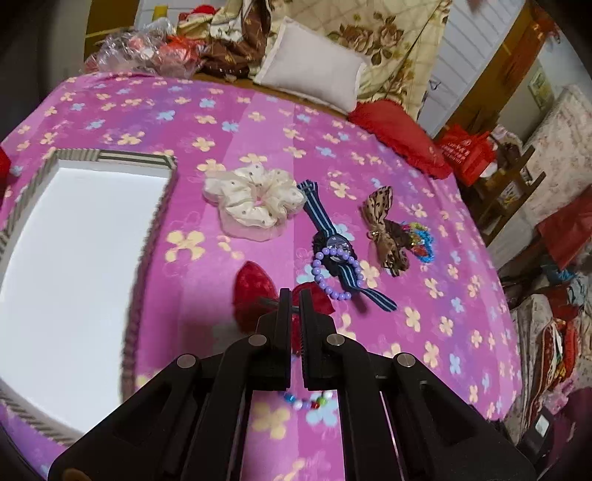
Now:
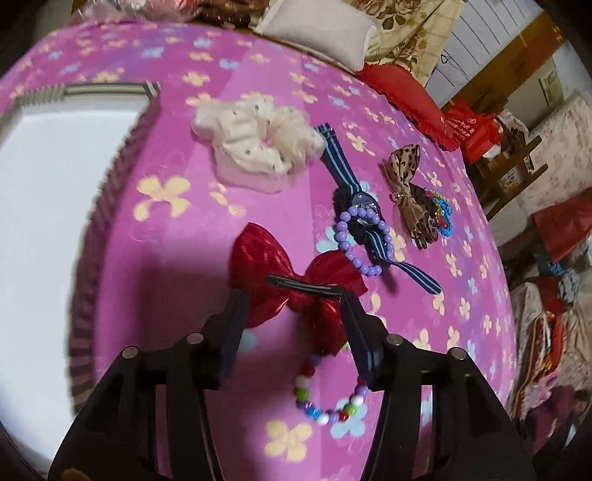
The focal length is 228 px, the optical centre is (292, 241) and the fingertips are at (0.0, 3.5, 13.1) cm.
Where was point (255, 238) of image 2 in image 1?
[251, 271]
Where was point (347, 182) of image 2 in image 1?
[324, 227]
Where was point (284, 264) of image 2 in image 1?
[271, 290]
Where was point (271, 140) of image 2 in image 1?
[261, 200]
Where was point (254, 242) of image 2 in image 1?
[250, 275]
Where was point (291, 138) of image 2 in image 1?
[275, 200]
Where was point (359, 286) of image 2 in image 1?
[327, 308]
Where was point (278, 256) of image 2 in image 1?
[267, 284]
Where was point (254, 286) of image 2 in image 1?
[247, 307]
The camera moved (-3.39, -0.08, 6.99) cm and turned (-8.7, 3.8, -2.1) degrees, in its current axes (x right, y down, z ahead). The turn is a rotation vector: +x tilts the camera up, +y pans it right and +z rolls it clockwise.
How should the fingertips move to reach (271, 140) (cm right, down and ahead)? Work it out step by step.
In image 1: (261, 200)
Lens distortion: small
Without the rotation = (261, 200) rotated by (8.7, -3.8, 2.1) degrees = (246, 161)
Shift in x = 246 - 271 = -25 px
Pixels from centre = 246 - 292 = -46 px
Depth = (focal length · move right - pixels from centre · move ahead) / shift = (228 · (-3.39) - (-46) · 6.99) / (-25) = (-772.92 - (-321.54)) / (-25) = -451.38 / (-25) = 18.1 cm
Right of the camera ≈ -1.8 cm
Down from the camera ≈ -8.6 cm
From the fingertips = (right, down, depth) - fingertips = (-1.8, -8.6, 18.1) - (0.0, 3.5, 13.1) = (-1.8, -12.1, 5.0) cm
Is that point where the fingertips would close? no
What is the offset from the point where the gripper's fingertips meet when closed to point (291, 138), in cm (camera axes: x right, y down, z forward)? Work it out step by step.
In image 1: (275, 200)
Lens distortion: small
Without the rotation = (275, 200) rotated by (8.7, -3.8, 2.1) degrees = (261, 162)
Shift in x = 261 - 291 = -30 px
Pixels from centre = 261 - 292 = -31 px
Depth = (focal length · move right - pixels from centre · move ahead) / shift = (228 · (-3.39) - (-31) · 6.99) / (-30) = (-772.92 - (-216.69)) / (-30) = -556.23 / (-30) = 18.5 cm
Right of the camera ≈ -0.1 cm
Down from the camera ≈ -9.1 cm
From the fingertips = (right, down, depth) - fingertips = (-0.1, -9.1, 18.5) - (0.0, 3.5, 13.1) = (-0.1, -12.6, 5.4) cm
Is that point where the fingertips would close? no
